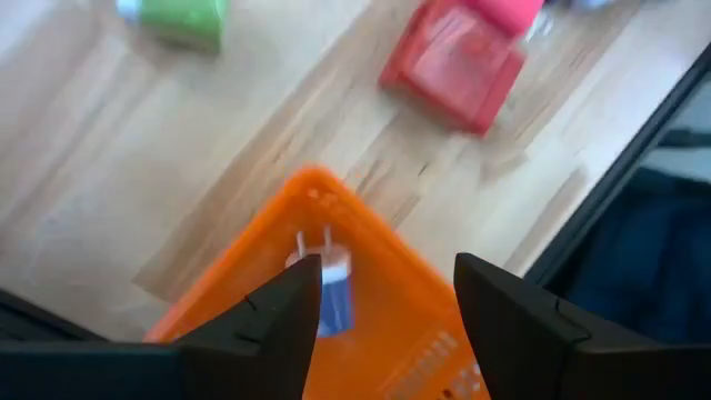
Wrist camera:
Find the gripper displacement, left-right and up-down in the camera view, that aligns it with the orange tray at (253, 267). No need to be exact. Left by 59 millimeters, then down by 30 millimeters
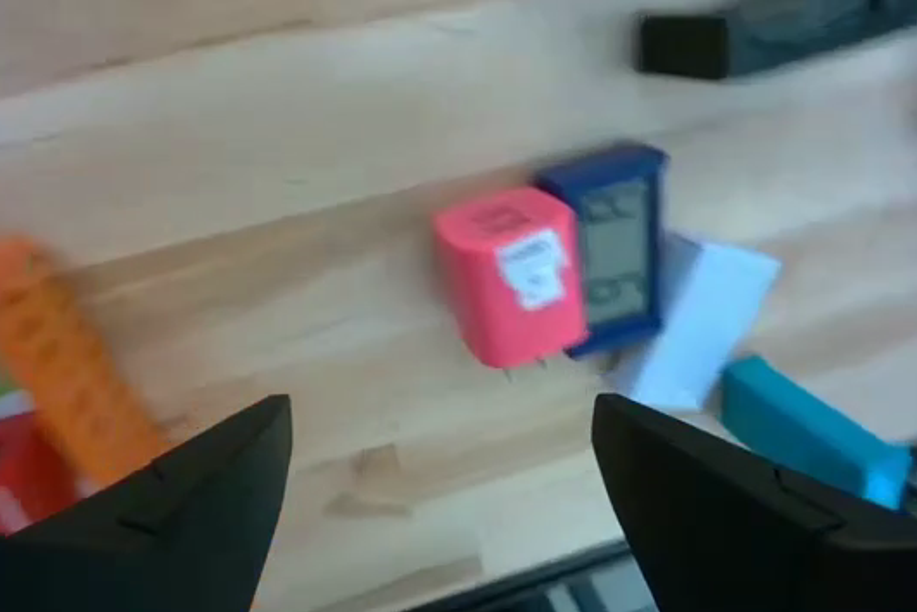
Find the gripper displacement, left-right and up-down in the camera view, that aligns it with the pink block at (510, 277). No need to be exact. Right by 18 millimeters, then up by 16 millimeters
